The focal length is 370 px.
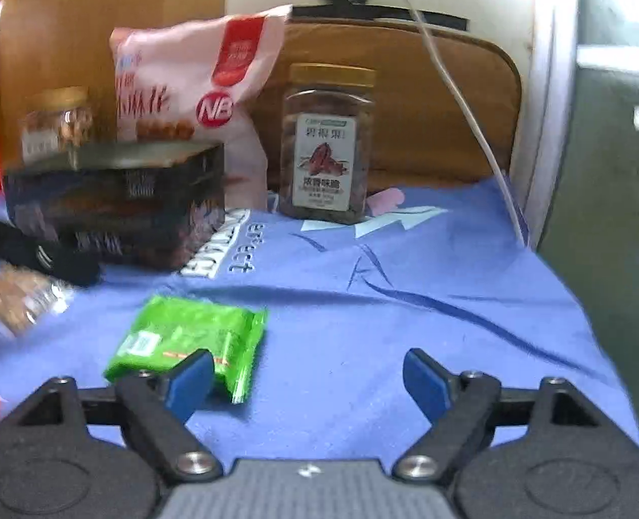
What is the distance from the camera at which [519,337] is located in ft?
0.720

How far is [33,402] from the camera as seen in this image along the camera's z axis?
0.062 meters

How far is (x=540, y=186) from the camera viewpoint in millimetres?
420

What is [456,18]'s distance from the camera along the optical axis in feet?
1.286

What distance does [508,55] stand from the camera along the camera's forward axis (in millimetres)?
398

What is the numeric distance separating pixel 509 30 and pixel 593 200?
255 mm

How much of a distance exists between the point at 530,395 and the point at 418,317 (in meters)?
0.165

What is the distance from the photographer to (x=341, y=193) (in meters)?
0.386

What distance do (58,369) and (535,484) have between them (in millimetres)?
225

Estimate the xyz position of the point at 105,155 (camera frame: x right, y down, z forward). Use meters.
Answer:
(-0.201, -0.099, 0.306)

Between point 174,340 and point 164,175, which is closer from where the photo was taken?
point 174,340

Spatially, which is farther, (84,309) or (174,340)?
(84,309)

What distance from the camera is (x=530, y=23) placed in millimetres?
385

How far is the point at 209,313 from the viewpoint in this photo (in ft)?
0.660

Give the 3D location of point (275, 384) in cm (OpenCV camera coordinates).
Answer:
(-2.2, 6.4, 18.6)

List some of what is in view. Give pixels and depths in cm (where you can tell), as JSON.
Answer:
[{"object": "green snack packet", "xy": [187, 340]}, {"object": "pink snack bag", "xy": [196, 82], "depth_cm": 36.9}, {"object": "blue cloth", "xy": [392, 295], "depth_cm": 26.6}, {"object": "dark nut jar", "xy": [327, 143], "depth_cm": 36.2}, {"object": "white cable", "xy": [457, 92]}, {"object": "smaller jar", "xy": [59, 123], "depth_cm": 37.1}]

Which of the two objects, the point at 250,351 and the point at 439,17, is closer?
the point at 250,351

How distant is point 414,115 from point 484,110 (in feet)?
0.330
